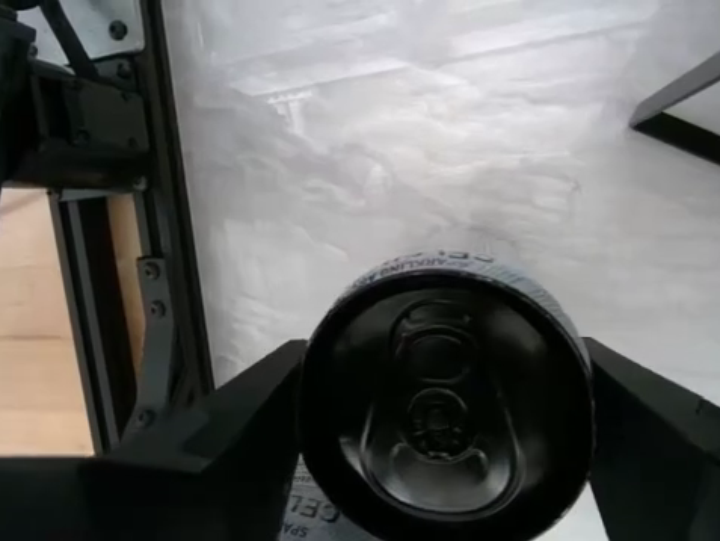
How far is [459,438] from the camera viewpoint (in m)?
0.085

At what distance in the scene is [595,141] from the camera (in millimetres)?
208

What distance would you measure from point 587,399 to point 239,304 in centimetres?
21.2

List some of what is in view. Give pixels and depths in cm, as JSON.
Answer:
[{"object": "upright can", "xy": [443, 395], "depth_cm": 8.5}]

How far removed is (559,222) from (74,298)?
0.839 ft

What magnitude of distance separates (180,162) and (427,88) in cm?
13.3

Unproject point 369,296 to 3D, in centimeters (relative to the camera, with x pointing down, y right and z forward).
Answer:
(0.5, 0.2, 8.6)

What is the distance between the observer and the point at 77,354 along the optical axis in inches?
11.00

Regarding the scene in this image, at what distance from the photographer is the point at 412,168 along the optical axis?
0.760 feet

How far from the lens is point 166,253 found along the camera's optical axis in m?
0.251

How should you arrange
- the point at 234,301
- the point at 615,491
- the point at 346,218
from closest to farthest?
the point at 615,491 → the point at 346,218 → the point at 234,301

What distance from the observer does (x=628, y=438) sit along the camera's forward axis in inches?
2.94

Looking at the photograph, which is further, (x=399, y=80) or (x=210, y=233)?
(x=210, y=233)

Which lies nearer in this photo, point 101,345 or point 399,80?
point 399,80

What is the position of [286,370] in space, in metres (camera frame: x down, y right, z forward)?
(0.018, -0.014, 0.090)

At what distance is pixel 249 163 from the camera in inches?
9.96

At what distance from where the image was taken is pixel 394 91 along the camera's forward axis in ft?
0.749

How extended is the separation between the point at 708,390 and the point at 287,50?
0.251 metres
